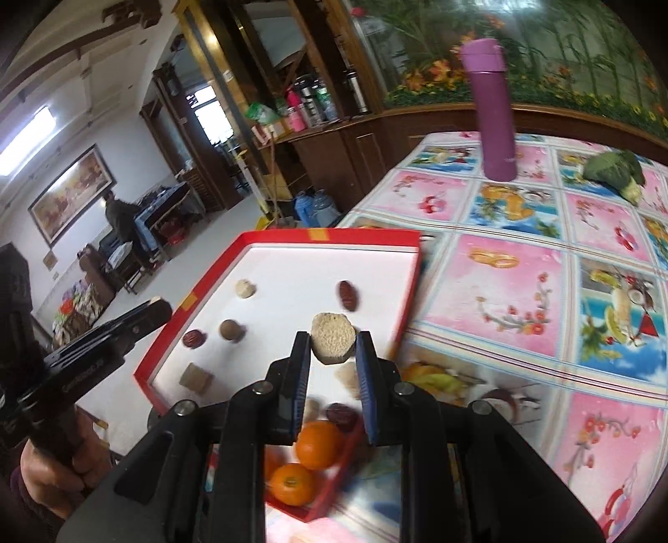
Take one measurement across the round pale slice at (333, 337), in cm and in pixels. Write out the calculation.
Physical size ≈ 2.6 cm
Endpoints: (333, 313), (333, 364)
Size in pixels = 364 - 313 = 51 px
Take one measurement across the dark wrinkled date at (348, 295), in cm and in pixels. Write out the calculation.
Physical size ≈ 3.0 cm
Endpoints: (344, 280), (353, 311)
Size in pixels = sqrt((353 - 344)^2 + (311 - 280)^2) = 32 px
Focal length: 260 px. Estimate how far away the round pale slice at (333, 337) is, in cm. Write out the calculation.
Depth = focal length * physical size / size in pixels = 260 * 2.6 / 51 = 13.3 cm
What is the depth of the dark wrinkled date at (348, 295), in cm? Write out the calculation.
Depth = focal length * physical size / size in pixels = 260 * 3.0 / 32 = 24.4 cm
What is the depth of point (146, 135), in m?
3.384
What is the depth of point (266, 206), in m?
2.320
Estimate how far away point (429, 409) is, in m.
0.068
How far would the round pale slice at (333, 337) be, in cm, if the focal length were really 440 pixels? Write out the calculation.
Depth = focal length * physical size / size in pixels = 440 * 2.6 / 51 = 22.4 cm
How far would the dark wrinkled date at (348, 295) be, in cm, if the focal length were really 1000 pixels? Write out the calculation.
Depth = focal length * physical size / size in pixels = 1000 * 3.0 / 32 = 93.8 cm
